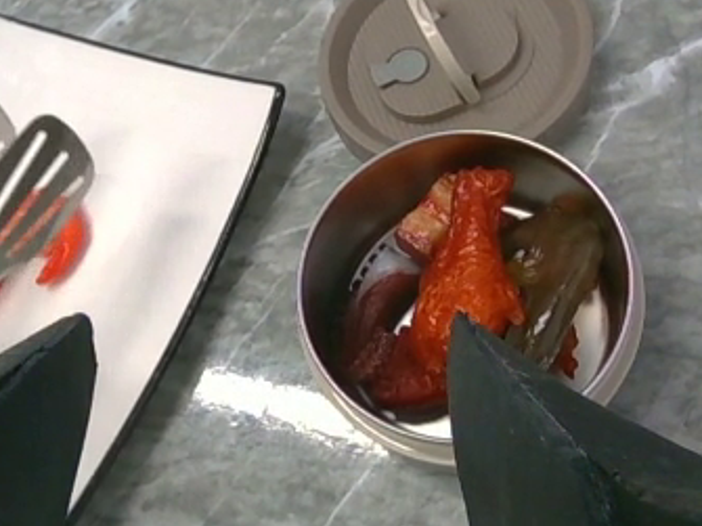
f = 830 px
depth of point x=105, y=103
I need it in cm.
The depth is 38.4 centimetres.
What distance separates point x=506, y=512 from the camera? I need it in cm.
10.8 centimetres.
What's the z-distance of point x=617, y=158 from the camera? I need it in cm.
I'd say 33.3 centimetres.
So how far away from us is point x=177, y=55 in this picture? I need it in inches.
15.9 inches from the camera.
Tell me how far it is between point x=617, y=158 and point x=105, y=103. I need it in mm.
About 231 millimetres.
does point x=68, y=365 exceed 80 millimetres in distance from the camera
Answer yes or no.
Yes.
